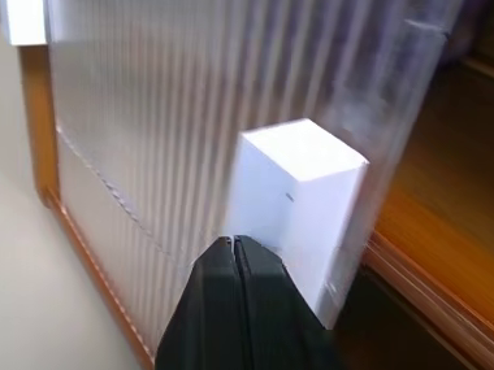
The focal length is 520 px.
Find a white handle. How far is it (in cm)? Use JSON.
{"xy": [298, 208], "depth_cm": 9.2}
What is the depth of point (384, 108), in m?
0.10
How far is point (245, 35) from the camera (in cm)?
12.5
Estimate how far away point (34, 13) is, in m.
0.25
